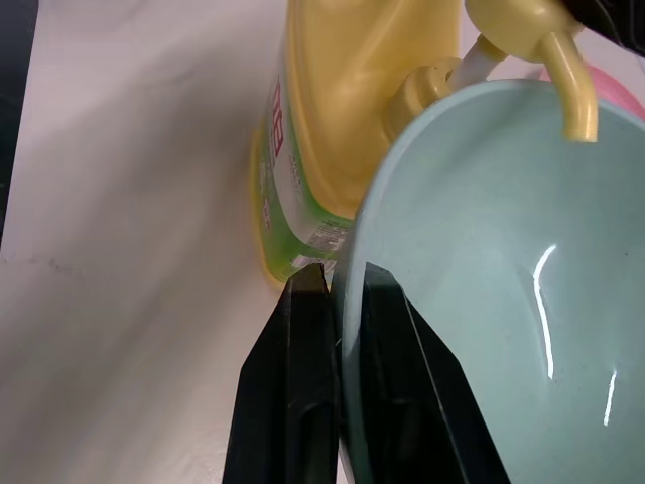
Input: How big is the depth gap between the spot at pixel x=507, y=162 and the spot at pixel x=271, y=334?
Options: 1 cm | 5 cm | 3 cm
Output: 5 cm
Input: Distance of the pale green bowl located at x=504, y=282 relative to the spot at pixel x=49, y=108?
Options: 58 cm | 27 cm
Output: 27 cm
Input: Please determine whether the spot at pixel x=347, y=53 is closer to the camera than the spot at pixel x=49, y=108.
Options: Yes | No
Output: Yes
Input: I'd like the distance from the camera to the spot at pixel x=597, y=465.
Options: 13 cm | 21 cm
Output: 13 cm
Input: How far does the spot at pixel x=401, y=89 lie from the point of view of this shot?
Options: 6 cm | 12 cm | 24 cm | 3 cm
Output: 12 cm
